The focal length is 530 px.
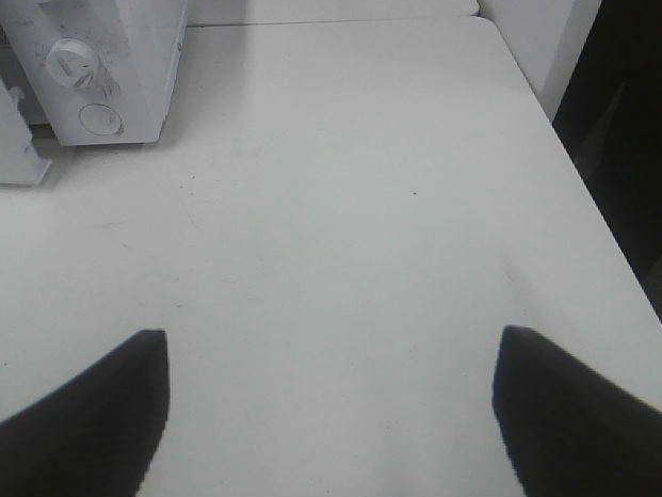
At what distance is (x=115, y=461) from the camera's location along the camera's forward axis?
0.309 ft

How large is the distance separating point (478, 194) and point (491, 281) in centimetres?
9.8

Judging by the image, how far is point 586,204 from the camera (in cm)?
49.2

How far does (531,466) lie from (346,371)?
28.5 centimetres

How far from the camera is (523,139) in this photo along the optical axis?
21.56 inches

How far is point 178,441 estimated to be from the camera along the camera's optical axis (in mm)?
357

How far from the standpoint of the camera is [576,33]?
0.535 metres

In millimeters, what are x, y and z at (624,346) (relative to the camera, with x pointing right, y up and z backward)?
(218, -72, -402)

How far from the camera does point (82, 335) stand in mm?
404

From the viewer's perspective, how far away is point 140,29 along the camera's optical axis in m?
0.459

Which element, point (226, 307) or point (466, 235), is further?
point (466, 235)

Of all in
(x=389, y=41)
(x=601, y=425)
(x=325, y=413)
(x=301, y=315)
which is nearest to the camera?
(x=601, y=425)

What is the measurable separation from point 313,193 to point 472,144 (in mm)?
176

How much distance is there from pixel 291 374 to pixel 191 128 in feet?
0.971

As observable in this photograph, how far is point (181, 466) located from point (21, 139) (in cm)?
31.6

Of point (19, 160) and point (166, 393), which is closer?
point (166, 393)

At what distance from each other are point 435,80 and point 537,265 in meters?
0.269

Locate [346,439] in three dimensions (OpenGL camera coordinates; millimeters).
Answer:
(11, -126, -357)

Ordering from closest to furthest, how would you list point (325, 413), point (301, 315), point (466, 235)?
point (325, 413) < point (301, 315) < point (466, 235)

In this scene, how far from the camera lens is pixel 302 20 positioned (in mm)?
687

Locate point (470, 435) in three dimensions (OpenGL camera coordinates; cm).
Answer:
(9.2, -12.4, -36.0)

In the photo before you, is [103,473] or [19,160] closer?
[103,473]

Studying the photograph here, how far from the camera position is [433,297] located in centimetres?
42.6
